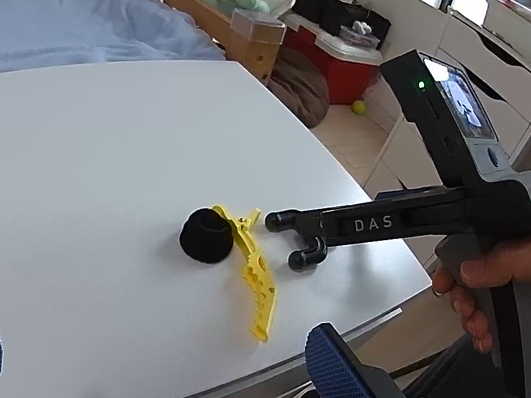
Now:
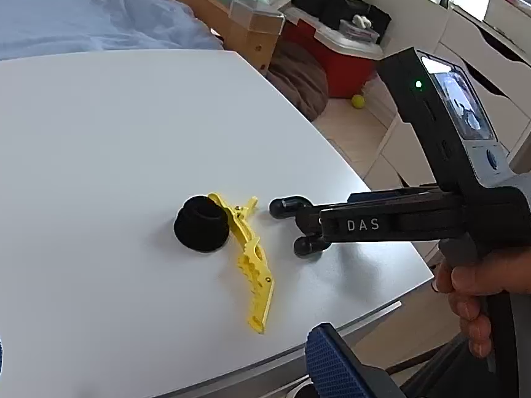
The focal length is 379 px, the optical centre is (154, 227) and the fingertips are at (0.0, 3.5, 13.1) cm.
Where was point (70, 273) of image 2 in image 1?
[77, 284]
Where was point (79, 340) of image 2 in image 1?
[86, 350]
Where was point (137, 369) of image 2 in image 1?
[143, 377]
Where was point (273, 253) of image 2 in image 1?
[275, 264]
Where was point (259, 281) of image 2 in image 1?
[262, 291]
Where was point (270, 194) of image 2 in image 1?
[269, 207]
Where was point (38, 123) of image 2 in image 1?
[44, 136]
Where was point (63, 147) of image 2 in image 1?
[69, 160]
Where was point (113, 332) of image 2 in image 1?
[119, 342]
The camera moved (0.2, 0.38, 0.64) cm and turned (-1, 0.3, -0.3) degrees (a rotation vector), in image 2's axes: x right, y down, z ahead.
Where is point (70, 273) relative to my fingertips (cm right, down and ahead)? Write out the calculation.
In image 1: (77, 284)
Lens distortion: small
Corrected for the turn = (77, 284) rotated by (1, -0.3, 0.3) degrees = (75, 277)
Parallax in x = 75 - 70 = 5 px, too small to triangulate
Depth by eye: about 22.2 cm
Right of the camera = (x - centre x) * depth / focal length = (70 - 154) * 22.2 / 379 = -4.9 cm
Down from the camera = (y - centre y) * depth / focal length = (273 - 227) * 22.2 / 379 = 2.7 cm
Offset = (right, down, depth) - fingertips = (-4.9, 2.7, 22.2) - (0.0, 3.5, 13.1) = (-4.9, -0.8, 9.1) cm
Between the fingers? no
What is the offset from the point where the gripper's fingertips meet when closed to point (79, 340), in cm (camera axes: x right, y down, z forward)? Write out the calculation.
In image 1: (86, 350)
Lens distortion: small
Corrected for the turn = (86, 350) rotated by (1, -0.3, 0.3) degrees = (84, 342)
Parallax in x = 84 - 79 = 5 px, too small to triangulate
Depth by eye: about 19.5 cm
Right of the camera: about -4.0 cm
Down from the camera: about 6.1 cm
Offset = (right, down, depth) - fingertips = (-4.0, 6.1, 19.5) - (0.0, 3.5, 13.1) = (-4.0, 2.6, 6.4) cm
Between the fingers? no
